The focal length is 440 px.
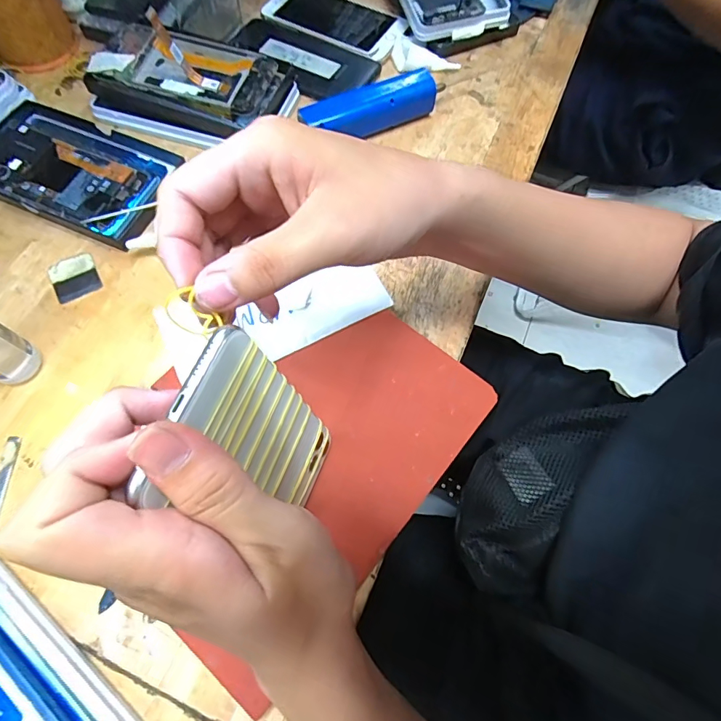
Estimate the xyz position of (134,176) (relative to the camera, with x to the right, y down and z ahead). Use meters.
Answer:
(-0.200, -0.162, 0.392)

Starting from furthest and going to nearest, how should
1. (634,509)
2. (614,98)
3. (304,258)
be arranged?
1. (614,98)
2. (634,509)
3. (304,258)

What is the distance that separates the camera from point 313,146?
188mm

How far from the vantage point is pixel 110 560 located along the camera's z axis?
0.434 ft

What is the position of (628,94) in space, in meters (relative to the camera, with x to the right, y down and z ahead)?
(0.396, -0.393, 0.655)

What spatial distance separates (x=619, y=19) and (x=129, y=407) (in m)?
0.956

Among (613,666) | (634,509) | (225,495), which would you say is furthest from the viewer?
(634,509)

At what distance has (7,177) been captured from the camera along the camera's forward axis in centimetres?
38.9

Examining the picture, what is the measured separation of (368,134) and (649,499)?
38.1 cm

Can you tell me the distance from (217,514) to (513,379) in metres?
0.339

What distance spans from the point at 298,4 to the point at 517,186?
20.55 inches

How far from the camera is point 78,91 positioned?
1.486 feet

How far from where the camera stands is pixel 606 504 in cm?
31.9

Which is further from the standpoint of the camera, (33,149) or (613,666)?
(33,149)

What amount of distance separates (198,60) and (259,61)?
0.058 metres

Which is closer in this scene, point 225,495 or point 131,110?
point 225,495

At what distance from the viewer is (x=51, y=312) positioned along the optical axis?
13.86 inches

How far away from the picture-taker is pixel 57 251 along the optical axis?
37.5 cm

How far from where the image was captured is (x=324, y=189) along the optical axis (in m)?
0.183

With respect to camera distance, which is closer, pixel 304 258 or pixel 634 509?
pixel 304 258

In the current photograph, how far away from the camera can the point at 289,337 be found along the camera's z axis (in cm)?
33.0

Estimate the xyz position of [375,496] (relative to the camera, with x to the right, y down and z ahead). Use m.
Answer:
(0.010, 0.090, 0.295)

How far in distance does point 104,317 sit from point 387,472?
25.2cm
